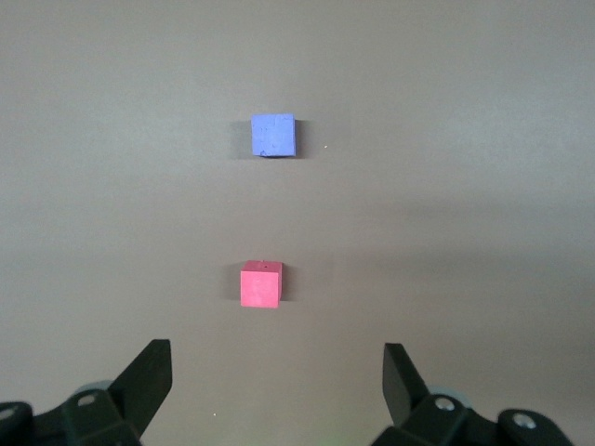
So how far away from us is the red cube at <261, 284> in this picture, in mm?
568 mm
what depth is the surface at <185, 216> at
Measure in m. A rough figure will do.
0.61 m
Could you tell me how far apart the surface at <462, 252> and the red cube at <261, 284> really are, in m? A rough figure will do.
0.34 m
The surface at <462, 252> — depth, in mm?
605 mm
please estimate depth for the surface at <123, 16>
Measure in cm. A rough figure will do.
56 cm
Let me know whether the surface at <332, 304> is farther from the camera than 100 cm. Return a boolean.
False
